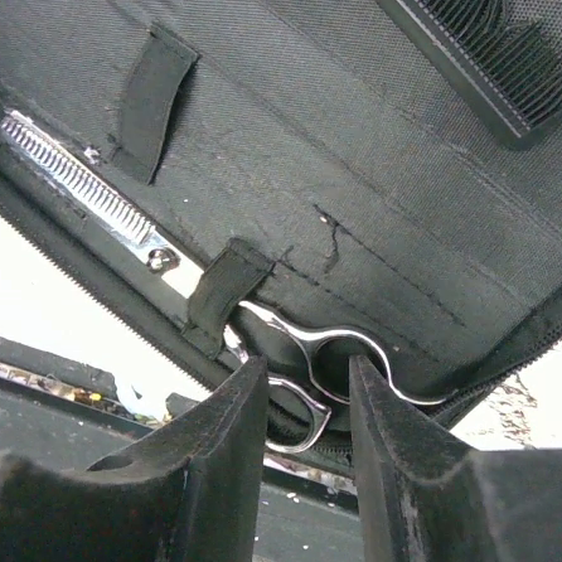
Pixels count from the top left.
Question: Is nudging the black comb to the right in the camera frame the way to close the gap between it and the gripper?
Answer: no

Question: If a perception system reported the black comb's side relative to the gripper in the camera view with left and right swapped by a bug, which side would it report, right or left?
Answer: left

